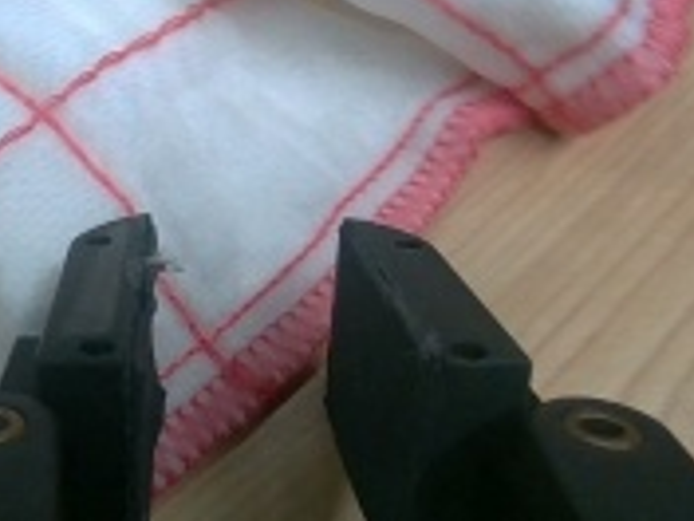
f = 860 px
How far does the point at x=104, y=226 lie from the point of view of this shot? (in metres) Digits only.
0.094
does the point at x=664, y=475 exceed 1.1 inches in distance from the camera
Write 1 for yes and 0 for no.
1
